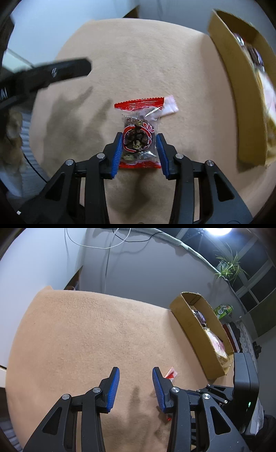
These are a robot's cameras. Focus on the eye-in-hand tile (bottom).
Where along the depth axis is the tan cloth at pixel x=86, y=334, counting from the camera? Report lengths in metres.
About 0.179 m
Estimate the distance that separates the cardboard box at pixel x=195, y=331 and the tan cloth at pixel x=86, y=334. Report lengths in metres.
About 0.251 m
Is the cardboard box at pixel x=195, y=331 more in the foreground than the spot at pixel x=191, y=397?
No
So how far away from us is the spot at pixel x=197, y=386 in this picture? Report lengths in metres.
About 0.223 m
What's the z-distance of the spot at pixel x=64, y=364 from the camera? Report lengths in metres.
About 0.145 m
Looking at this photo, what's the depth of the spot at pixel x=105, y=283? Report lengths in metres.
About 0.600 m
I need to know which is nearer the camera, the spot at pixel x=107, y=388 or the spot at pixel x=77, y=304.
The spot at pixel x=107, y=388
